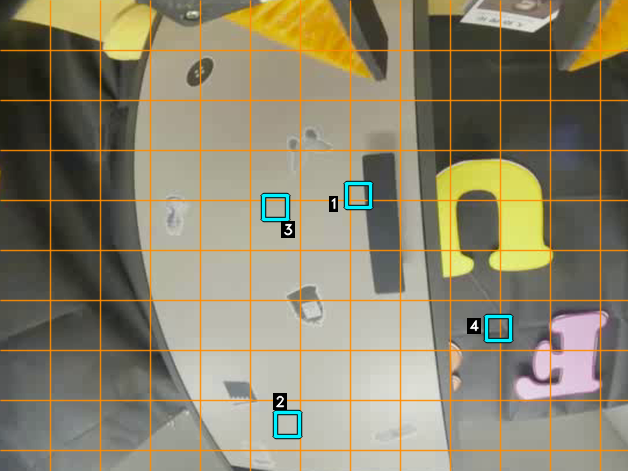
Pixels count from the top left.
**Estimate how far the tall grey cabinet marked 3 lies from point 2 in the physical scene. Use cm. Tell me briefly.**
Around 32 cm.

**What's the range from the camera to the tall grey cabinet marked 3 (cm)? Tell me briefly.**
Maybe 40 cm.

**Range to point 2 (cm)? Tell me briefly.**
Maybe 45 cm.

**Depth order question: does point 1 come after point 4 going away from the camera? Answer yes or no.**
No.

